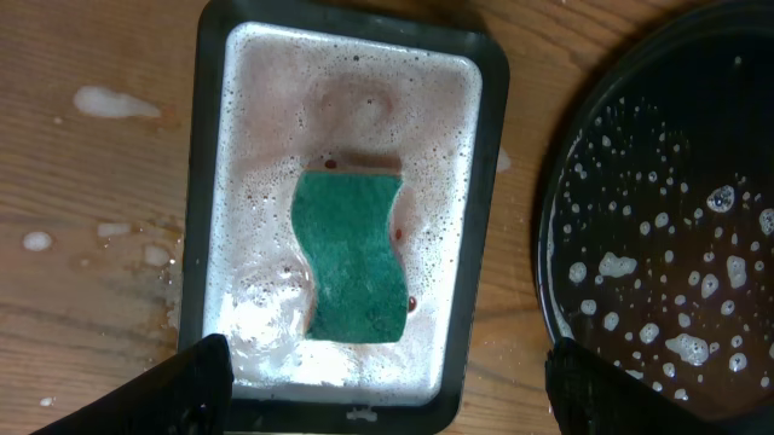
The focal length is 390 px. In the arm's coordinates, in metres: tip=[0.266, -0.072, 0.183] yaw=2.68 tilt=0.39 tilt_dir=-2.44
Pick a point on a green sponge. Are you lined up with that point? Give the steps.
Green sponge: pixel (342, 201)
Spot straight below the gripper: (349, 245)
Error right in the image ≈ -0.004 m
Error up in the image ≈ 0.028 m
Image right, in the arm's axes = (cos(yaw), sin(yaw)) = (cos(2.68), sin(2.68)) = (-0.895, 0.445)
Image up, in the arm's axes = (-sin(yaw), cos(yaw)) = (-0.445, -0.895)
Move = error right × image right + error up × image up = -0.004 × (-0.895, 0.445) + 0.028 × (-0.445, -0.895) = (-0.009, -0.027) m
Goal = tip + move = (0.266, -0.072) + (-0.009, -0.027) = (0.257, -0.099) m
Distance to move = √((-0.009)² + (-0.027)²) = 0.028 m
Lined up (within 0.02 m)? 0.028 ≥ 0.02, so no
